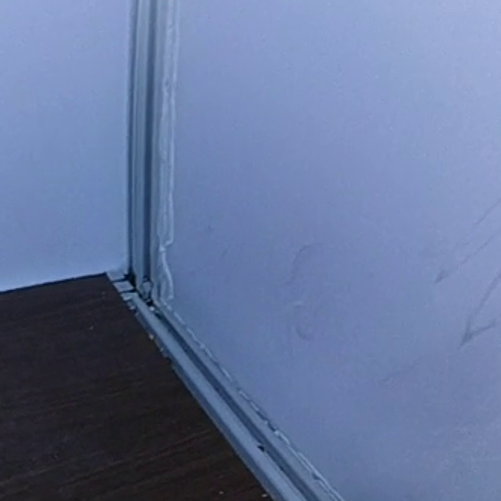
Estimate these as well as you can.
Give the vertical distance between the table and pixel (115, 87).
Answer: about 20.5 centimetres
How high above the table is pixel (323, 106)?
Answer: about 21.9 centimetres
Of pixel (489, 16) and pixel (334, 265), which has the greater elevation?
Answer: pixel (489, 16)
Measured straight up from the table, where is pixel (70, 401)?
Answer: about 0.0 centimetres
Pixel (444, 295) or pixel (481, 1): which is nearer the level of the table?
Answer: pixel (444, 295)
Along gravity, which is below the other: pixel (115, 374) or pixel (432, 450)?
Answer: pixel (115, 374)
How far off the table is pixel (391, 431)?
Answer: about 4.1 centimetres
